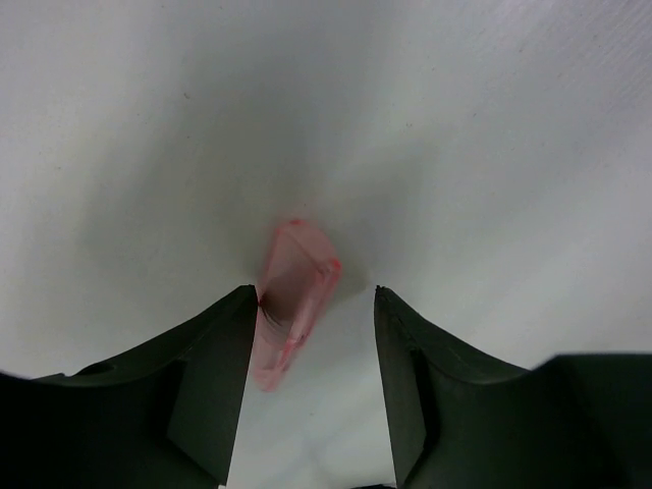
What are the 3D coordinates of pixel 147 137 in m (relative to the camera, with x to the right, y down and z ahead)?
(-0.054, -0.032, 0.117)

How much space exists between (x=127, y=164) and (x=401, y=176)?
86mm

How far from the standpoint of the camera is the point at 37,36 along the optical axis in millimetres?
99

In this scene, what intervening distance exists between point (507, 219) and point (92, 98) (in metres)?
0.138

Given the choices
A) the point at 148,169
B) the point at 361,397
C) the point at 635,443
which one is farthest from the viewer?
the point at 361,397

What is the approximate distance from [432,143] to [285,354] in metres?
0.102

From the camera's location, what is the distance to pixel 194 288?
0.155 m

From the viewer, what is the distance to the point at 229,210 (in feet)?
0.439

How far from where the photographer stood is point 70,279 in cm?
14.9

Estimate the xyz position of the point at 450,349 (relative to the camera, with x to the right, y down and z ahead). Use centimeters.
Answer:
(2.6, 2.2, 8.5)

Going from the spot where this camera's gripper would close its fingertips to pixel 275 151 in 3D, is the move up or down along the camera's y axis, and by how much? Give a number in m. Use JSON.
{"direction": "up", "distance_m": 0.047}

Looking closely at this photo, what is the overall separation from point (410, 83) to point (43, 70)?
0.098 metres

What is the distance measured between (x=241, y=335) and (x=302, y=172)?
2.23 inches

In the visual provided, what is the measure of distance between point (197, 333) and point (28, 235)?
85 millimetres

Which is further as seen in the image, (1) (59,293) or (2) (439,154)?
(1) (59,293)

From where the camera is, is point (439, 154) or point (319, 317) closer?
point (439, 154)

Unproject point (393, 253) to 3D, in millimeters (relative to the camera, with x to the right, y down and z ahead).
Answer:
(24, 3, 150)

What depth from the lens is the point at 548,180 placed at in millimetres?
134

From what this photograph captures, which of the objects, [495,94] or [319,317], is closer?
[495,94]

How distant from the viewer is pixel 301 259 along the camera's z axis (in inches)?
5.52

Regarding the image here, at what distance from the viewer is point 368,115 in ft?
0.383

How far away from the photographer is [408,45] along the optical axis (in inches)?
4.16

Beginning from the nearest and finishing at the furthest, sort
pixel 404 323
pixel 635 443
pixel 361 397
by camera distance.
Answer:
1. pixel 635 443
2. pixel 404 323
3. pixel 361 397

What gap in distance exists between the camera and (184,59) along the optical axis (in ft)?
0.343

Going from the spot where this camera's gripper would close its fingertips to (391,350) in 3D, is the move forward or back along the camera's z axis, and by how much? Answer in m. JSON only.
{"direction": "back", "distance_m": 0.039}

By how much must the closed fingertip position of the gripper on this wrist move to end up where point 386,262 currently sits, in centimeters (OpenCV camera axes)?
(2.8, -1.2, 0.3)

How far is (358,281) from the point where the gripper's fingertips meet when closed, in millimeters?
20
